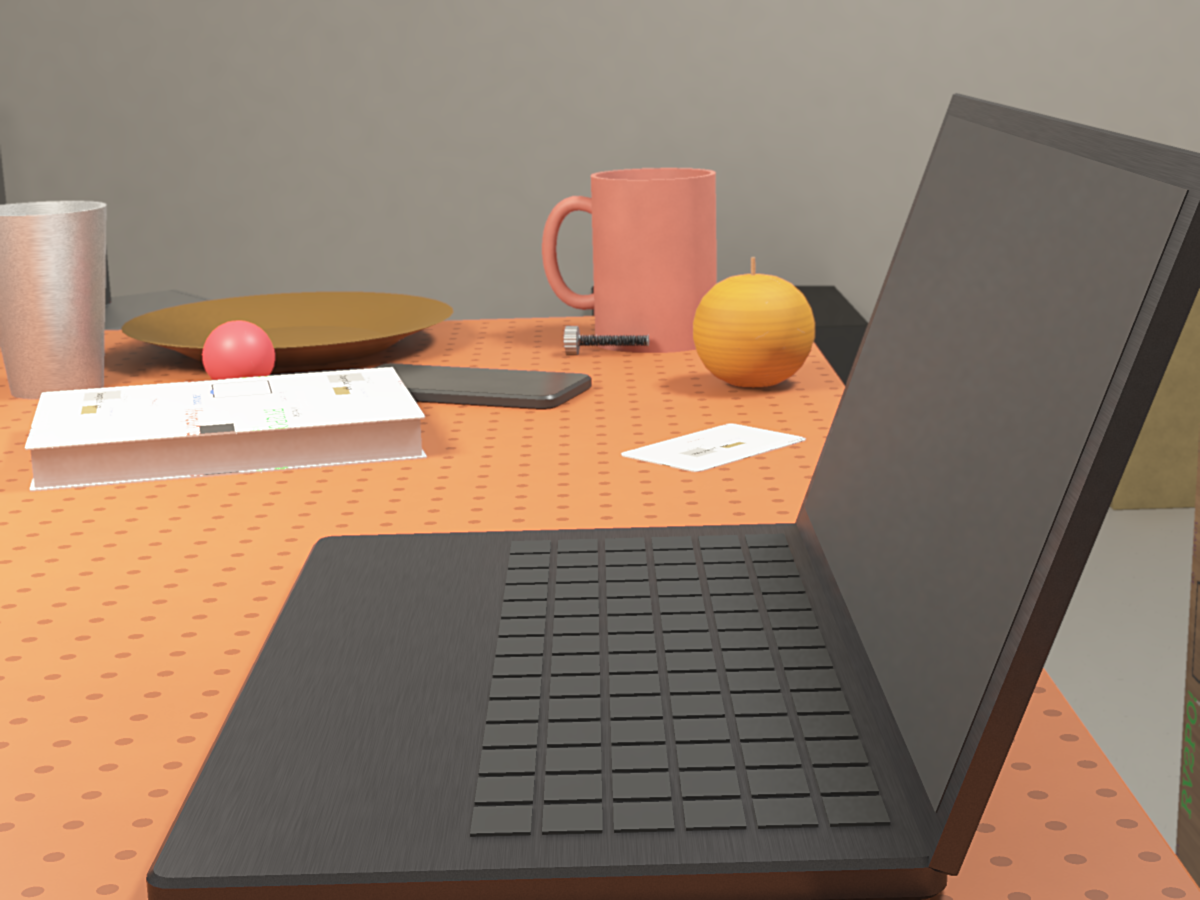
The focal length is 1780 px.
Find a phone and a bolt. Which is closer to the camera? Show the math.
Phone: at (490, 386), depth ~ 104.3 cm
Bolt: at (598, 340), depth ~ 116.4 cm
Compare the depths: 104.3 < 116.4
Closer to the camera: phone
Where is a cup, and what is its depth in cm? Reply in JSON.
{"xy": [52, 296], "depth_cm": 106.1}
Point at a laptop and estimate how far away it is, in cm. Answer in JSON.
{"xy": [740, 642], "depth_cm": 60.4}
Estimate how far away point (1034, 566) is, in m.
0.441
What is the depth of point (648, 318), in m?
1.166
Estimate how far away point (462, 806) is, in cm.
48.8
